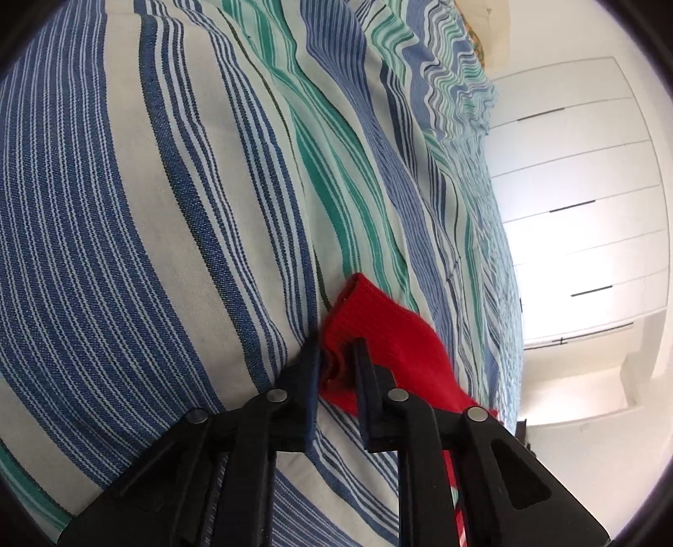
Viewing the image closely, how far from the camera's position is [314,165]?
0.109 meters

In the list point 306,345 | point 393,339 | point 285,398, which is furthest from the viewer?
point 393,339

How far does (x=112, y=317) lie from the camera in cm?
4.1

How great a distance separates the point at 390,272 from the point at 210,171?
0.346 feet

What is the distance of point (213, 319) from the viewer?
0.202 feet

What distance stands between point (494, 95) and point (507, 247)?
0.800 metres

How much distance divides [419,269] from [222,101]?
15.7 centimetres

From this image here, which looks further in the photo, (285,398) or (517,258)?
(517,258)

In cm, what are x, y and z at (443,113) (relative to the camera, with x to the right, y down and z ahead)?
(17.6, -26.6, 32.9)

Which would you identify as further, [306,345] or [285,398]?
[306,345]

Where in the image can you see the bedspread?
(168, 210)

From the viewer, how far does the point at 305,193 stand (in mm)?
100

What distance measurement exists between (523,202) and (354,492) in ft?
7.469

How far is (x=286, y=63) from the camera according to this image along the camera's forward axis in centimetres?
11.0

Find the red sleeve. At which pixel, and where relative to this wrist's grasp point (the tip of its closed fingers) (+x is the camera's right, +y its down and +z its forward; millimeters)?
(390, 336), offset (27, -7, -13)

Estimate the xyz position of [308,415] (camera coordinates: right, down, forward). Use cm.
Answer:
(-0.7, 3.9, 6.5)

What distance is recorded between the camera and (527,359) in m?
2.234

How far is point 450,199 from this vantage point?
0.233 meters

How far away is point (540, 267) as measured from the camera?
1.694 metres
